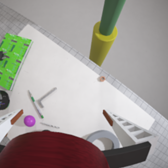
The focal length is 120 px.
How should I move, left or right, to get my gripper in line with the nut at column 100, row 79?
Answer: right
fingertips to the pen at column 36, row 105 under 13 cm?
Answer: nope
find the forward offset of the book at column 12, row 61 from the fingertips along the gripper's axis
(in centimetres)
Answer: 27.5 cm
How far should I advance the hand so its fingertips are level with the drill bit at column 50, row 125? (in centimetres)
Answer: 21.1 cm
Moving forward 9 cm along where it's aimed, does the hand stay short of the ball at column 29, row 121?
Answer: yep
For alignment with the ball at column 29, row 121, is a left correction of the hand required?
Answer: yep
